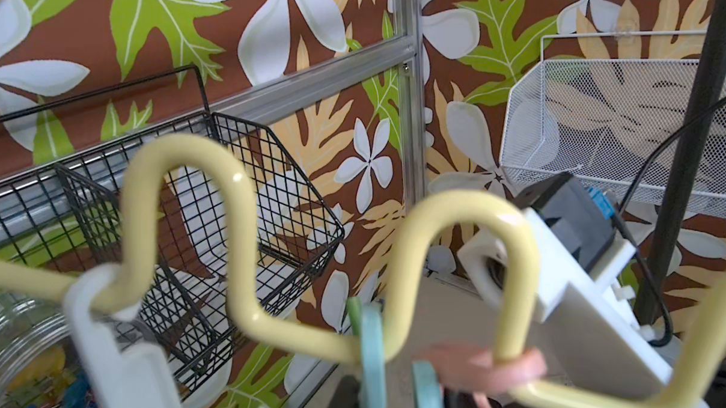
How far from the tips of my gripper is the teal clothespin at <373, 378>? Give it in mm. 24
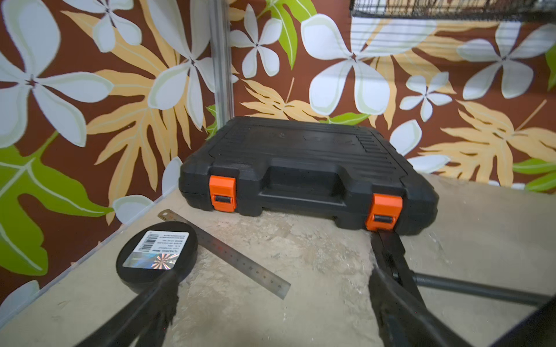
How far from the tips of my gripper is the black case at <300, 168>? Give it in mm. 207
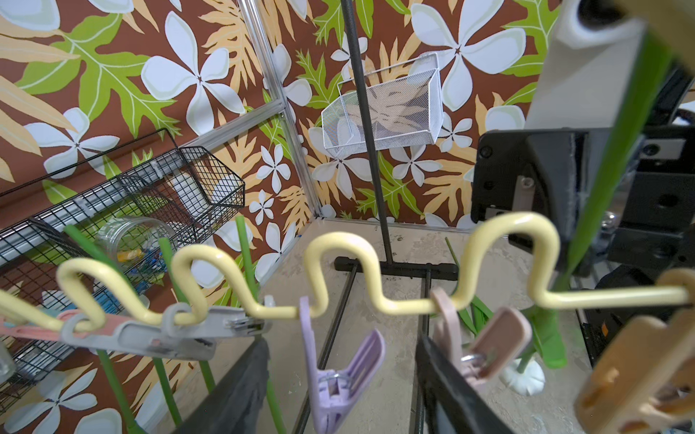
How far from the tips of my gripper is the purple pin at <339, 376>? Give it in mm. 9
